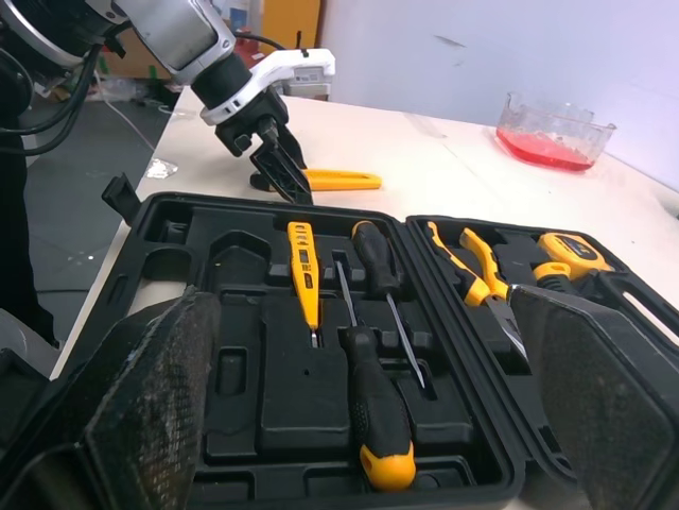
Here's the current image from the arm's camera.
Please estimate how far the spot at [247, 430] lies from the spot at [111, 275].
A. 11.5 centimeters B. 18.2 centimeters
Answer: A
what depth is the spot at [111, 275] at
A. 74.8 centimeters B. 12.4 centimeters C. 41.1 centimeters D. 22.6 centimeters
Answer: D
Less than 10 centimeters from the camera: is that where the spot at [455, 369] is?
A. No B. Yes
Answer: A
